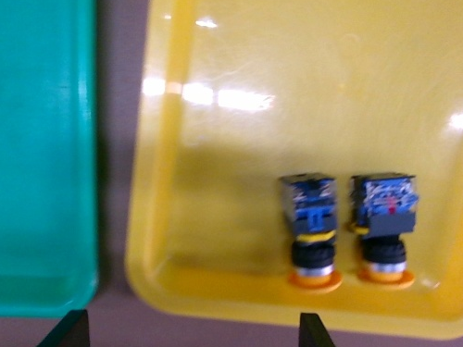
Suppose the gripper extends 40 mm forward. Do the fingertips end up short of the point level with the yellow tray seen at (341, 73)?
Options: No | Yes

Yes

Is the green tray seen at (9, 230) close enough for the gripper's fingertips, given they can travel 70 mm at most?
Options: Yes | No

No

To get the green tray seen at (9, 230) to the yellow tray seen at (341, 73), which way does it have to go in the frame: down or up?
Options: down | up

up

How should the gripper move laterally to line up with the yellow tray seen at (341, 73): to the right or to the left?
Options: left | right

right

